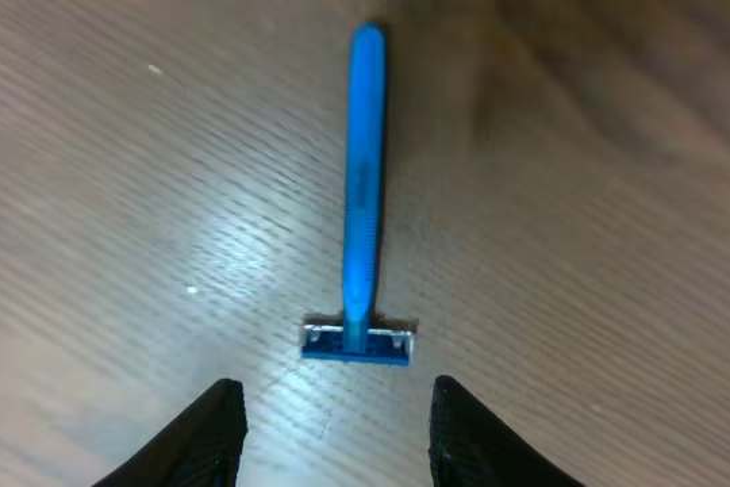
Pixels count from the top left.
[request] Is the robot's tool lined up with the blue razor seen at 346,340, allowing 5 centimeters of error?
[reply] yes
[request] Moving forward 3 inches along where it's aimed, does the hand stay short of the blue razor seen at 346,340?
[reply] no
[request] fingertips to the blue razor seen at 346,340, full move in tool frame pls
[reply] 0.9 centimeters to the right, 3.1 centimeters down, 6.0 centimeters forward
